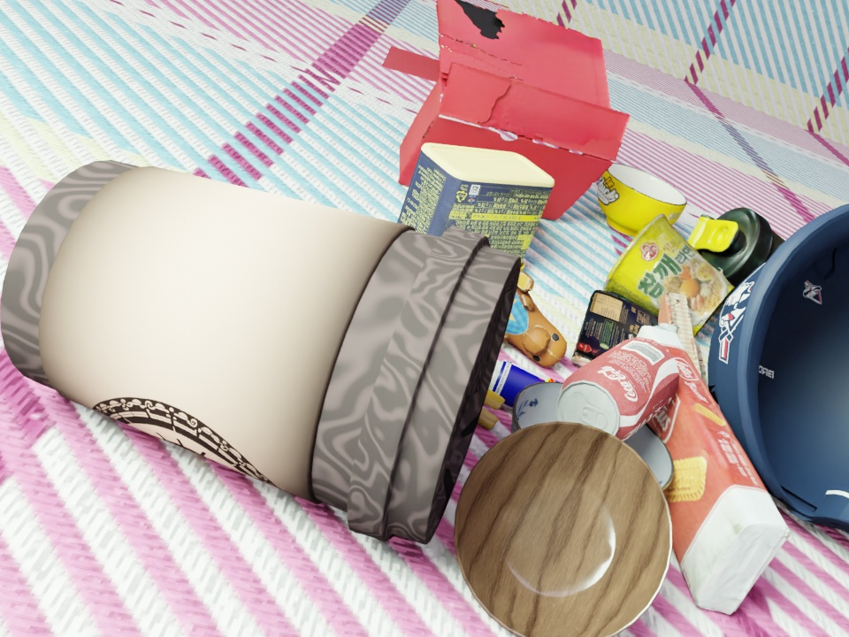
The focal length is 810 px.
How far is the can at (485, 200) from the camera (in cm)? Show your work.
Edges: (410, 180), (543, 212)
Physical size: about 13.0 cm
Apparent size = sqrt((543 - 410)^2 + (212 - 180)^2) = 137 px
Distance from the camera = focal length * physical size / apparent size = 810 * 13.0 / 137 = 76.9 cm
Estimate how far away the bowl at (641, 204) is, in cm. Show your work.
Edges: (598, 181), (676, 221)
Physical size: about 11.5 cm
Apparent size = sqrt((676 - 598)^2 + (221 - 181)^2) = 88 px
Distance from the camera = focal length * physical size / apparent size = 810 * 11.5 / 88 = 105.9 cm
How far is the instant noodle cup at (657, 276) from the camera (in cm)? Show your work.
Edges: (627, 246), (712, 315)
Physical size: about 11.4 cm
Apparent size = sqrt((712 - 627)^2 + (315 - 246)^2) = 109 px
Distance from the camera = focal length * physical size / apparent size = 810 * 11.4 / 109 = 84.7 cm
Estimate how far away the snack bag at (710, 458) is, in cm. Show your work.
Edges: (639, 329), (751, 589)
Physical size: about 19.9 cm
Apparent size = sqrt((751 - 639)^2 + (589 - 329)^2) = 283 px
Distance from the camera = focal length * physical size / apparent size = 810 * 19.9 / 283 = 57.0 cm
